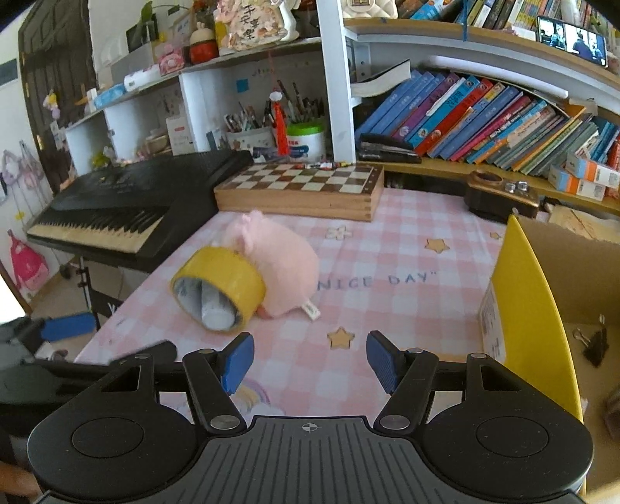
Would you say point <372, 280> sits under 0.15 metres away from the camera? No
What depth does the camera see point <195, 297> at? ~0.293 metres
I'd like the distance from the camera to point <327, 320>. ~0.291 metres
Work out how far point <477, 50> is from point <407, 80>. ~0.199 metres
